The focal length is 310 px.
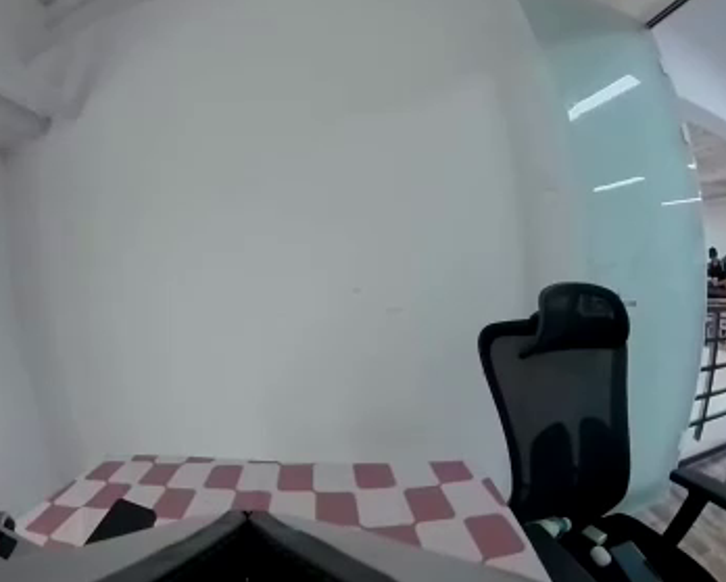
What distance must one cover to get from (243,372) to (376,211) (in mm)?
736

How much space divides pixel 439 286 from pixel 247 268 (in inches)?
26.16

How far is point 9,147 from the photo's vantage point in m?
0.868

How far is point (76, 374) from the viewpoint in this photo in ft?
3.152

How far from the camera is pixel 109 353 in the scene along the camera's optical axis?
38.79 inches

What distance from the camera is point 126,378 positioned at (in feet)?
3.268

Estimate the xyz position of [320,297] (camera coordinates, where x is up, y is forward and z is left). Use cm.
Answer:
(-2.0, 109.3, 14.3)

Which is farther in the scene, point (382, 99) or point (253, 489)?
point (382, 99)

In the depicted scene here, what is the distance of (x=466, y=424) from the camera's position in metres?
1.179

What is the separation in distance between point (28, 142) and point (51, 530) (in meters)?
1.695

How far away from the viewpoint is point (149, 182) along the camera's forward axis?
100.0cm

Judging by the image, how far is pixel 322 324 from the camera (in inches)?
43.11

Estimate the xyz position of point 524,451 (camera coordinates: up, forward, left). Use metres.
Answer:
(-0.381, 0.762, -0.438)

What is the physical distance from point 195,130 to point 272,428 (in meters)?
1.169

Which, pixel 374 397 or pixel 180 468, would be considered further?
pixel 374 397

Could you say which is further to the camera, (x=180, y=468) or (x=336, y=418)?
(x=336, y=418)

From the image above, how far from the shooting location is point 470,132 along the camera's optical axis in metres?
1.148

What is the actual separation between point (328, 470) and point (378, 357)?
61.9 centimetres

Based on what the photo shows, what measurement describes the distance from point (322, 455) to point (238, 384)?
427 mm

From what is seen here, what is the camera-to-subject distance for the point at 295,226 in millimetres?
1075

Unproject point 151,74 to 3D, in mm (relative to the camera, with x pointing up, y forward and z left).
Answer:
(933, 994, 752)
